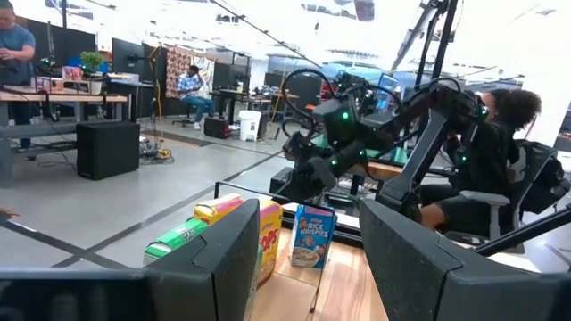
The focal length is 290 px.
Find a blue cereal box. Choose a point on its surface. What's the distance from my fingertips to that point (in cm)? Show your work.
Where the fingertips would meet: pixel (314, 213), depth: about 11.0 cm
Blue cereal box: pixel (316, 219), depth: about 56.7 cm
Ahead = object depth - fingertip depth = 56.7 - 11.0 = 45.7 cm
Right of the fingertips: about 4.7 cm
Down from the fingertips: about 9.3 cm
Total distance = sqrt(ahead^2 + right^2 + down^2) = sqrt(45.7^2 + 4.7^2 + 9.3^2) = 46.9 cm
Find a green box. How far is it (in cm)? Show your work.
Position in the image: (183, 233)
Edges: (144, 256), (203, 222)
Size in pixels = sqrt((203 - 144)^2 + (256 - 222)^2) = 68 px
Physical size: about 7.9 cm
Depth = focal length * physical size / size in pixels = 290 * 7.9 / 68 = 33.7 cm
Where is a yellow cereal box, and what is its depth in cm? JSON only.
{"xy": [270, 209], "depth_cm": 43.2}
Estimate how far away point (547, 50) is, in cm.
387.5
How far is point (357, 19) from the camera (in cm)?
481.5
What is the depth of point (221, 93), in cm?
543.0
